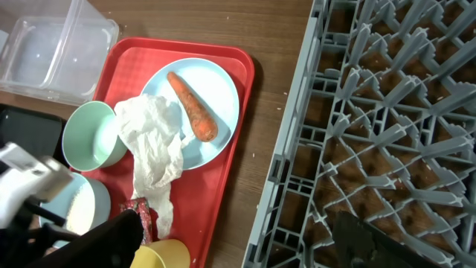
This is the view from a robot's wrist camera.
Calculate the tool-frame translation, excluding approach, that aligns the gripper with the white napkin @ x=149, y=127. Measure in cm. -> Left: 13.0 cm / down: 7.0 cm.
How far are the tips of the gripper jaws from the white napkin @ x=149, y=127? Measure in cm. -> Approximately 29.7 cm.
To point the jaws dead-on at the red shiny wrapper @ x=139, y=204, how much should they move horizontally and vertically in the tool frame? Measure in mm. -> Left: 156 mm / down: 192 mm.
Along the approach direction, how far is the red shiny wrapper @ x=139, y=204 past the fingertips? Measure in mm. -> Approximately 230 mm.
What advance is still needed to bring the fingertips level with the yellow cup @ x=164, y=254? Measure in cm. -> Approximately 13.7 cm.
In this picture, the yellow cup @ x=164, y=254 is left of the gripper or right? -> Left.
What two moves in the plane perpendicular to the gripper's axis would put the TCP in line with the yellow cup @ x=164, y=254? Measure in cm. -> Left: 8.9 cm / down: 19.0 cm.
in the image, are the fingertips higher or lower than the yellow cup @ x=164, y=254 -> Higher.
